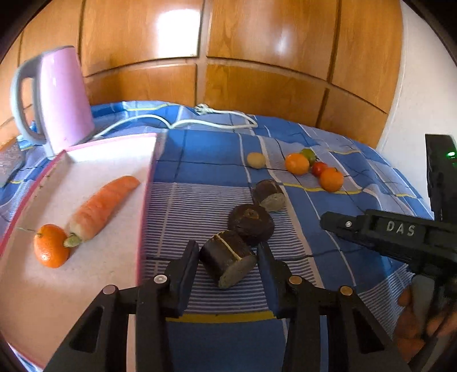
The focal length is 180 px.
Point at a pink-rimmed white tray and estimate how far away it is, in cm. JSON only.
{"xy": [85, 156], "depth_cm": 21.7}
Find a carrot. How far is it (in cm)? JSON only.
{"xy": [100, 207], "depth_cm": 13.0}
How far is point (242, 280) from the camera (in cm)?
12.5
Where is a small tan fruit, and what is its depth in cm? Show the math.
Location: (256, 160)
Edge pixels: (246, 160), (266, 160)
Apparent span = 266 - 246 = 20 px
Real span ~ 2.9 cm
Distance = focal length * real span / apparent span = 180 * 2.9 / 20 = 26.1 cm
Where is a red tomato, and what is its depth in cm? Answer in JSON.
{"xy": [318, 168], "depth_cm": 25.3}
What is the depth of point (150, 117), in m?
0.379
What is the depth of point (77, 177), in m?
0.189
